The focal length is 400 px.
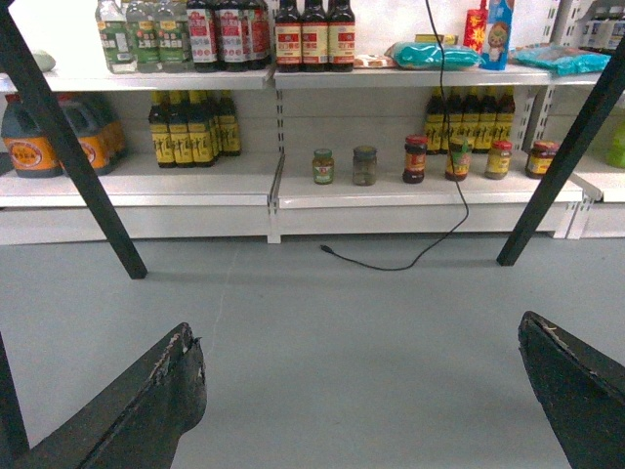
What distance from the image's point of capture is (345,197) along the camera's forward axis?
3.778 ft

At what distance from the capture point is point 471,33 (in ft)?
4.09

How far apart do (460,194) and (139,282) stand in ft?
3.11

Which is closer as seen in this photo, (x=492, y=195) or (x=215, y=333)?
(x=215, y=333)

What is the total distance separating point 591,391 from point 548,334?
0.048ft

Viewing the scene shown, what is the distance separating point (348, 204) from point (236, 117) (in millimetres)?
546

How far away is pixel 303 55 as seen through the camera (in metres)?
1.04

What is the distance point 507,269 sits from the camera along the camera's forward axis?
1.12m

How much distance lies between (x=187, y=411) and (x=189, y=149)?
1292 mm

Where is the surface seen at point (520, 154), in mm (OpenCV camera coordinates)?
(771, -332, 1466)

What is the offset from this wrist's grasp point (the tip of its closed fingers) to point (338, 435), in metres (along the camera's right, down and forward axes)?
(0.029, 0.318, 0.586)

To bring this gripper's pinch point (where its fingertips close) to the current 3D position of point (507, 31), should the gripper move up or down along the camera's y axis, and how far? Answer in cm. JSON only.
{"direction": "up", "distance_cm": 56.5}

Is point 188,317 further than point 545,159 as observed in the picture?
No

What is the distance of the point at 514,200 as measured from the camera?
1154mm

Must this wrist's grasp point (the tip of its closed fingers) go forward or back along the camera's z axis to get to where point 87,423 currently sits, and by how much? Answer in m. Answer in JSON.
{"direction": "back", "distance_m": 0.033}

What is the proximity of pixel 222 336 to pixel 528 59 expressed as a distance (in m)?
1.14

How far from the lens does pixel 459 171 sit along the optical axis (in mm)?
1201

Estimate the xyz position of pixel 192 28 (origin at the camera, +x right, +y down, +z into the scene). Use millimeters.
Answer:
(-331, -572, 1041)

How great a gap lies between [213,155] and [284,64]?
0.44 m

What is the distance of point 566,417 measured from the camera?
8.4cm

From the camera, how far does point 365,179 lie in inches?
46.69

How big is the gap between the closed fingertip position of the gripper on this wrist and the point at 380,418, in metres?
0.69

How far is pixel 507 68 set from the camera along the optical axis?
1.08m

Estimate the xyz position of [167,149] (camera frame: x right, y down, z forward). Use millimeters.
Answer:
(-491, -308, 1286)

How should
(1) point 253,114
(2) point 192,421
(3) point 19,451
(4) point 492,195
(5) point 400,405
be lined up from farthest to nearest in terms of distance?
(1) point 253,114 > (4) point 492,195 > (5) point 400,405 > (3) point 19,451 > (2) point 192,421

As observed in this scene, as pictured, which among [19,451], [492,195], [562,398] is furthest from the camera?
[492,195]
